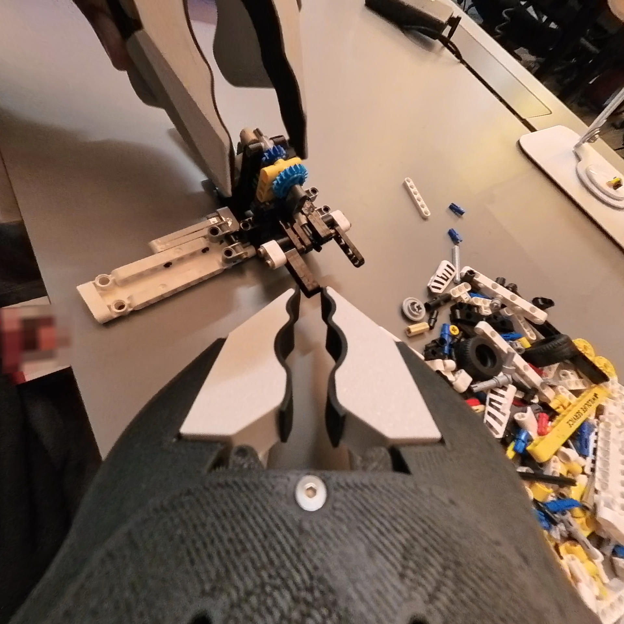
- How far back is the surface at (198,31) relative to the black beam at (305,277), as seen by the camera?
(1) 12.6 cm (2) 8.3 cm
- (1) 12.6 cm
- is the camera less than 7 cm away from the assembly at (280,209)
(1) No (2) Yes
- (1) No
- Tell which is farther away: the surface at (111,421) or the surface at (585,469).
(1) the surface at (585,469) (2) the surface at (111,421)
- (1) the surface at (585,469)
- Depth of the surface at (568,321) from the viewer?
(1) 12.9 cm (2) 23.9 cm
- (2) 23.9 cm
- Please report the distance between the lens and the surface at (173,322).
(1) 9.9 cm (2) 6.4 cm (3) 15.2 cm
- (3) 15.2 cm
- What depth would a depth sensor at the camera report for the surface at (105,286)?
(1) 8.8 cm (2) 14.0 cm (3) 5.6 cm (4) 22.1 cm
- (2) 14.0 cm
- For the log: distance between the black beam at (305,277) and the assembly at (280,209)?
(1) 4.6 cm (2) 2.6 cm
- (1) 4.6 cm
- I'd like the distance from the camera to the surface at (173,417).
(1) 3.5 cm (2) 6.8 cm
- (2) 6.8 cm
